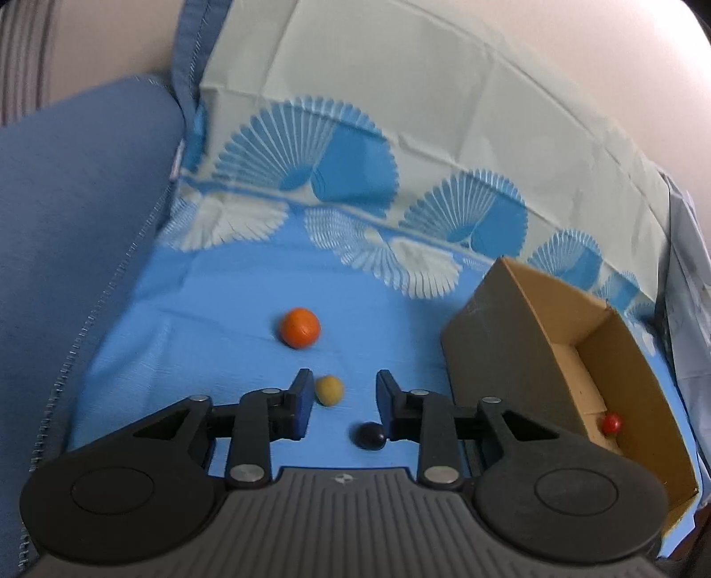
Measured from the camera, the spot at [407, 413] is 10 centimetres away.
Measured from the camera, the spot at [489, 163] is 49 centimetres away.
Measured from the camera, the spot at [304, 38] is 35 centimetres away.
Measured from the camera, the spot at [609, 434] is 33 centimetres away.
Measured from the camera, the spot at [126, 405] is 21 centimetres away.
Measured from the camera, the spot at [77, 311] is 19 centimetres away.
